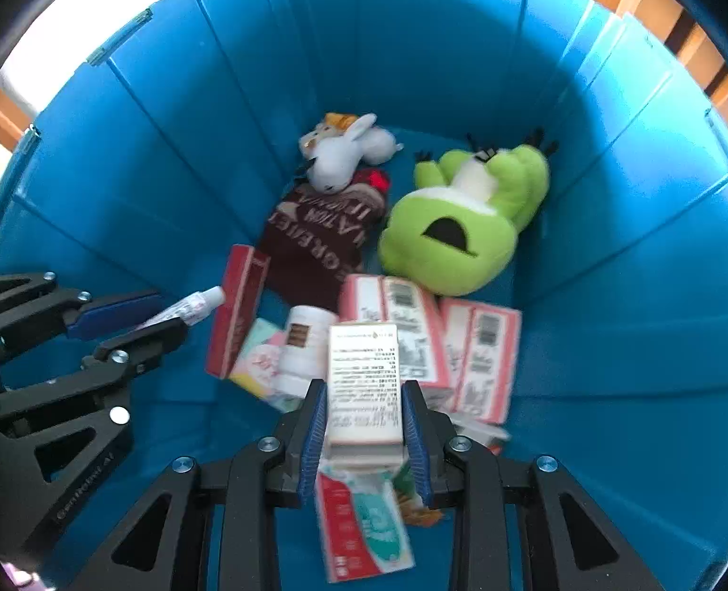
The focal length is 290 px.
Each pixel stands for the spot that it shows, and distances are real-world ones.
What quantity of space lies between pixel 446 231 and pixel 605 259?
119 mm

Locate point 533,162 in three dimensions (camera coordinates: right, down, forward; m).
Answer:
(0.143, -0.115, 0.199)

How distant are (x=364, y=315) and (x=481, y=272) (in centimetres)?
9.4

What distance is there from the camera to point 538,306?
22.8 cm

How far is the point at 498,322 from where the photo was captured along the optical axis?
239 mm

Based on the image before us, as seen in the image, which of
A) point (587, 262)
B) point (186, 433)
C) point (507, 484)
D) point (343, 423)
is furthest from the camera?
point (186, 433)

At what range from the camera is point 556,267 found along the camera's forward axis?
20.8 cm

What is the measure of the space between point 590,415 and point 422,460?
14.1cm

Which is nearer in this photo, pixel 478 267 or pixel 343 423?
pixel 343 423

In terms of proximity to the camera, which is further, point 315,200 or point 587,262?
point 315,200

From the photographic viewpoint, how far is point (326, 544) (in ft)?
0.489

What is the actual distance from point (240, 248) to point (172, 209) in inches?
3.47

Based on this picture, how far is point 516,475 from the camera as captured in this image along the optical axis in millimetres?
63

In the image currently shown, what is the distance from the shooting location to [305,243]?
0.277 metres

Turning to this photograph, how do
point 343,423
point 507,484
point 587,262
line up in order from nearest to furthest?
1. point 507,484
2. point 343,423
3. point 587,262

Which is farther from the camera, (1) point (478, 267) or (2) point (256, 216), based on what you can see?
(2) point (256, 216)

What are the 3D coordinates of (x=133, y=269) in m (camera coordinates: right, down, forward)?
(-0.157, -0.020, 0.154)

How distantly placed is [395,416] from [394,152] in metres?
0.290

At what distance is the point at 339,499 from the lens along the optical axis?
17.7cm

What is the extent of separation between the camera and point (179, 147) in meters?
0.161

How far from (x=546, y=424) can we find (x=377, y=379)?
15.5 cm

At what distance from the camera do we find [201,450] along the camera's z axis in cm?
25.2

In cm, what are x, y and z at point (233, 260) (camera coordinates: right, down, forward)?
(-12.3, -3.4, 25.7)
